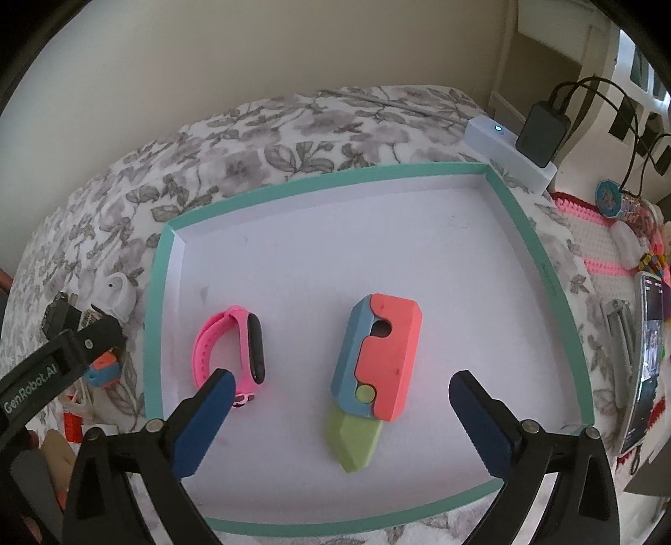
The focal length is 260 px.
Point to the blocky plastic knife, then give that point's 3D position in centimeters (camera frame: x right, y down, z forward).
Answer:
[384, 356], at (2.4, 3.3, 13.5)

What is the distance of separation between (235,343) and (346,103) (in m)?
0.330

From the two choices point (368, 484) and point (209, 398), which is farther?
point (368, 484)

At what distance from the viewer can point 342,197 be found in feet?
0.659

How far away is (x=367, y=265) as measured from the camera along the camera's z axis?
180mm

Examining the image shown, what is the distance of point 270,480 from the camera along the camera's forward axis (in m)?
0.127

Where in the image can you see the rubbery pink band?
(214, 348)

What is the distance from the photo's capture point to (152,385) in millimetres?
132

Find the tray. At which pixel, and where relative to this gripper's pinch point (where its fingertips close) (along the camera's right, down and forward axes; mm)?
(541, 268), offset (151, -57, 22)

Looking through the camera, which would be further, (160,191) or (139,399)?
(160,191)

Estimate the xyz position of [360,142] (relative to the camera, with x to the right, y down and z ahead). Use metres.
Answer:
(0.021, -0.158, 0.234)

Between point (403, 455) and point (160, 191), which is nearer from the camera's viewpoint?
point (403, 455)

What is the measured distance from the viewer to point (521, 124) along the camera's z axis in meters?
0.274

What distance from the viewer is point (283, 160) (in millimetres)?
231

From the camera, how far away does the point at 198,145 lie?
0.910 feet

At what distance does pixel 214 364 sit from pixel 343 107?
33.4cm

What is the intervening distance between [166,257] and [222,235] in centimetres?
5.3

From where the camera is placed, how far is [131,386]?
0.516 ft

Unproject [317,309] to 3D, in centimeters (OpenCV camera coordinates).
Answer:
(-1.5, 0.9, 17.0)

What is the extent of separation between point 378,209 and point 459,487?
21.2 centimetres
